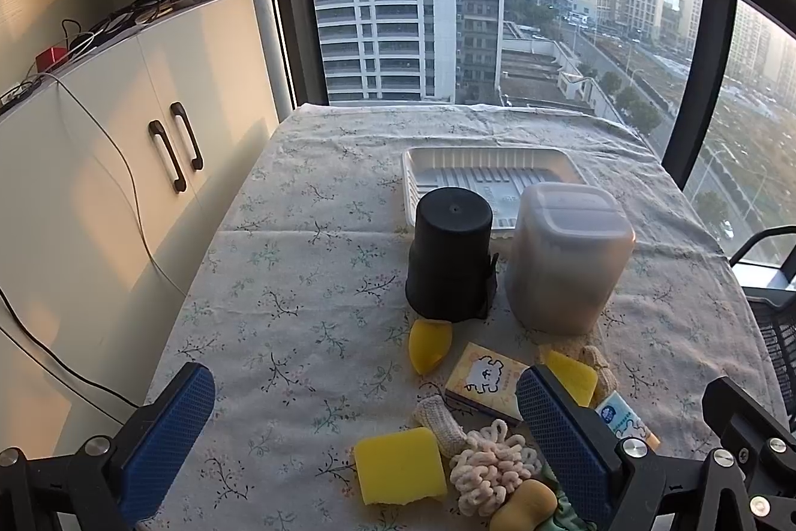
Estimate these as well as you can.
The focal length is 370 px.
hey, quick one: if someone slid the lidded translucent container seen at (568, 254) over to the white tray seen at (487, 164), would it be getting closer to the camera or farther from it?
farther

If the white tray seen at (487, 164) stays put, does the small yellow wedge need a nudge closer to the camera or farther from the camera to meet it?
farther

To get to the upturned black cup, what vertical direction in the photo does the small yellow wedge need to move in?
up

camera frame: the location of the lidded translucent container seen at (568, 254) relative to the upturned black cup seen at (450, 257), as left/right, up/down, forward/back distances? Measure in mm.
97 mm to the right; 2 mm up; 38 mm back

Does the small yellow wedge exceed the width that fits between gripper fingers opened to 20 mm? True or false?
true

